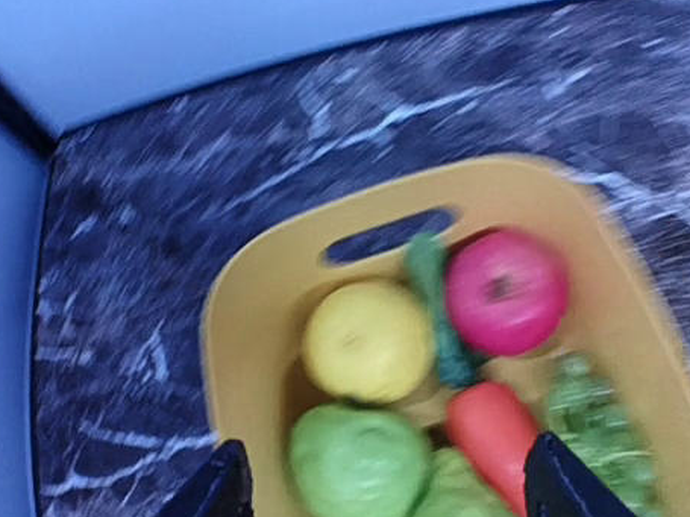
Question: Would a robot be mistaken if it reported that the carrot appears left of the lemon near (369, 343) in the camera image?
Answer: Yes

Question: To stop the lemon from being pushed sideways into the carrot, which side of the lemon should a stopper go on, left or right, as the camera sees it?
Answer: Right

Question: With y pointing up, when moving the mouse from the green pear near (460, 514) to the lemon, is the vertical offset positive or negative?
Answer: Positive

